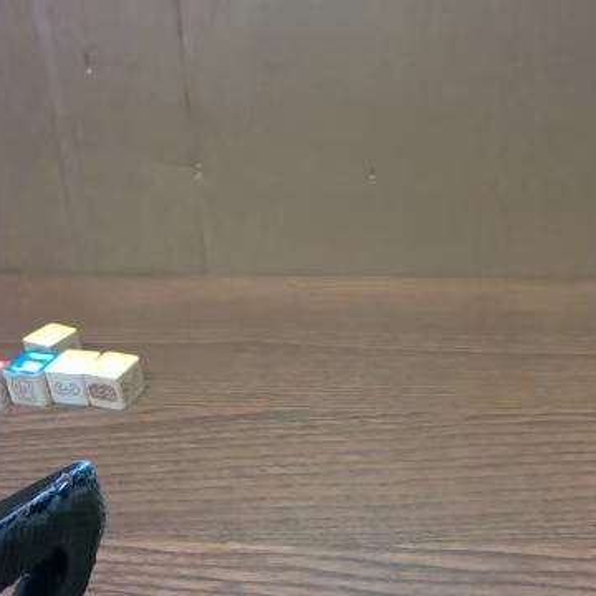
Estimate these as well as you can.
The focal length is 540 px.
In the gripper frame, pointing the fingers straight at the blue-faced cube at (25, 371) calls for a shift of 10 in to the left and 6 in down.
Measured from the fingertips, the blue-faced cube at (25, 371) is 15 in away.
